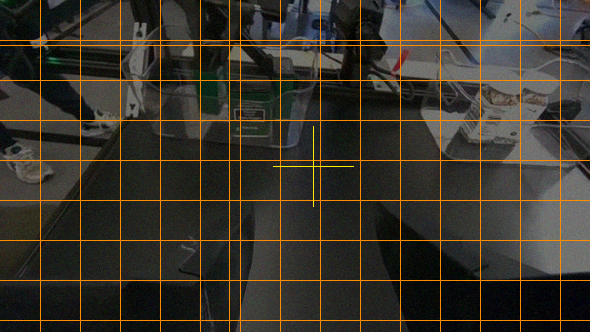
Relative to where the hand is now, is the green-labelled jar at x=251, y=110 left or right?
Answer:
Left.
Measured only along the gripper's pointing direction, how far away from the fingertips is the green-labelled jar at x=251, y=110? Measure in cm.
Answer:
31.7 cm.
